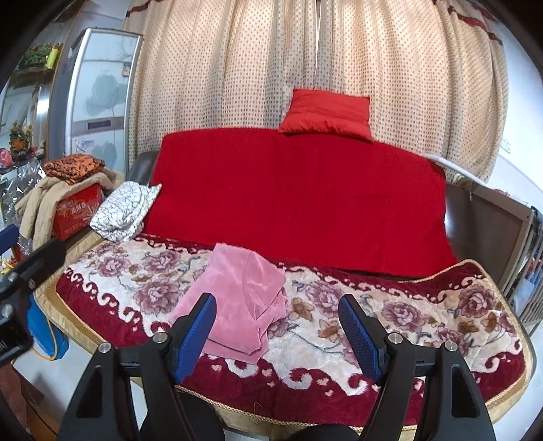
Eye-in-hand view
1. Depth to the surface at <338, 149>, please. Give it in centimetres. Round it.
About 74 cm from the camera.
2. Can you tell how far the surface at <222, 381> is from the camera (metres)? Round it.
Approximately 0.30 m.
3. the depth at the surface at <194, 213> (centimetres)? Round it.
About 80 cm from the camera.
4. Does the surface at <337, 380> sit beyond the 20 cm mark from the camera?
Yes
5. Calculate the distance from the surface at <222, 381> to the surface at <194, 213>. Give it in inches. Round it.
~26 in
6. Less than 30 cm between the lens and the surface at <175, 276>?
No
